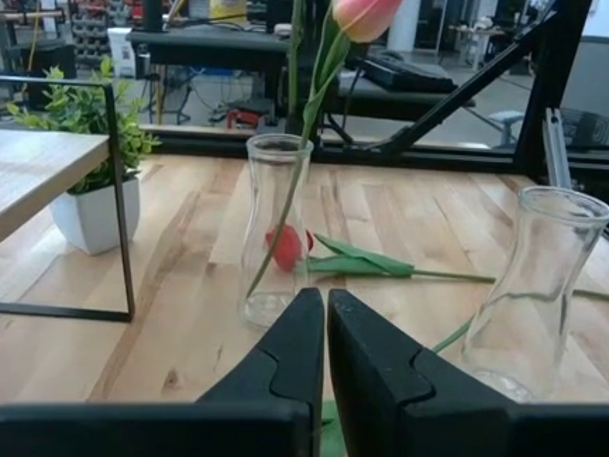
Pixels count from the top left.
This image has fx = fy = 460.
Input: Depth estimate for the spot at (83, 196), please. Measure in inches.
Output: 15.8 inches
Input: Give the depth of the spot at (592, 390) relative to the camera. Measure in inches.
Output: 12.9 inches
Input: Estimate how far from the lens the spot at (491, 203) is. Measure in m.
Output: 0.626 meters
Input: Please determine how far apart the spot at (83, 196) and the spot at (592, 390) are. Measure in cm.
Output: 43.2 centimeters
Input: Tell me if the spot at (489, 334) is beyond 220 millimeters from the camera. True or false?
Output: true
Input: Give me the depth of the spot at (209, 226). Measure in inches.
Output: 20.0 inches
